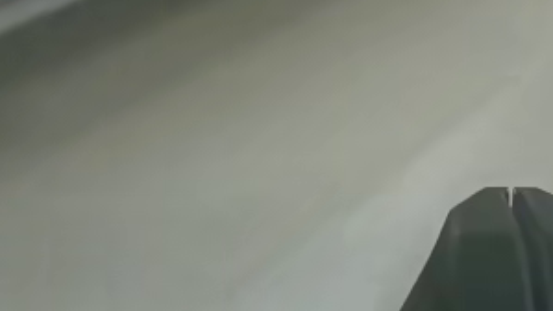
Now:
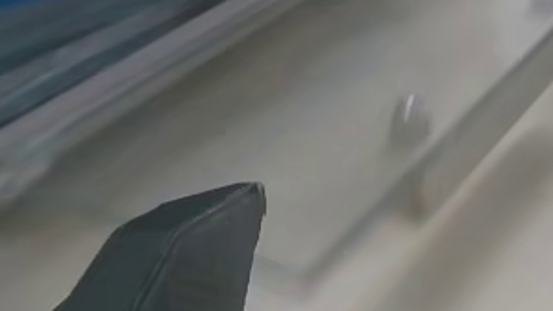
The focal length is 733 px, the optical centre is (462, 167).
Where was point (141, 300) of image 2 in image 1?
on the gripper
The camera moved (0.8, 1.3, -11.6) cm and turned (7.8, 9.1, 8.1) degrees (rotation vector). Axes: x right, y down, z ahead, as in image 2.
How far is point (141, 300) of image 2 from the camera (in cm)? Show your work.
In image 1: it moves with the camera, so can't triangulate
Depth by eye ≈ 6.7 cm
